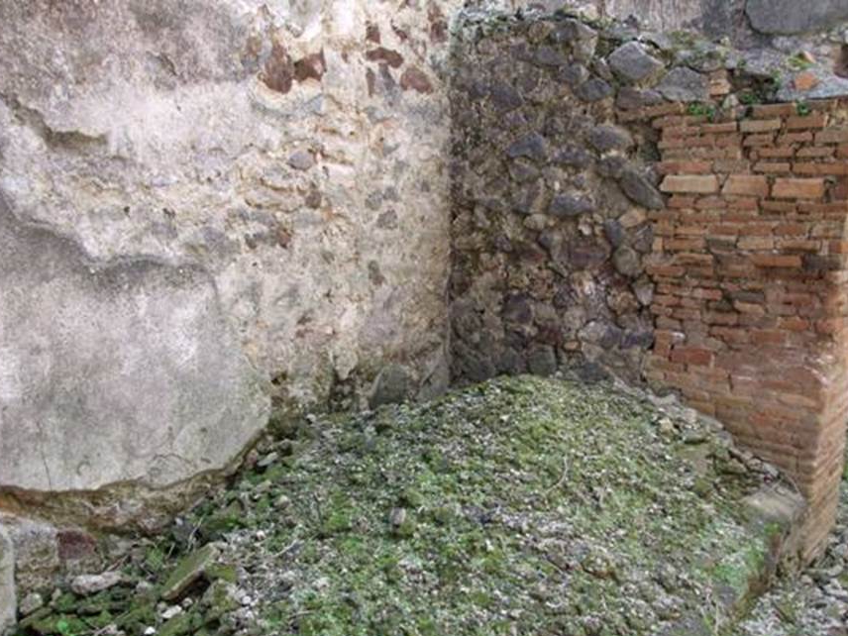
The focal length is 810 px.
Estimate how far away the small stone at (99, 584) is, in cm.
255.7
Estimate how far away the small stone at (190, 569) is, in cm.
250.2
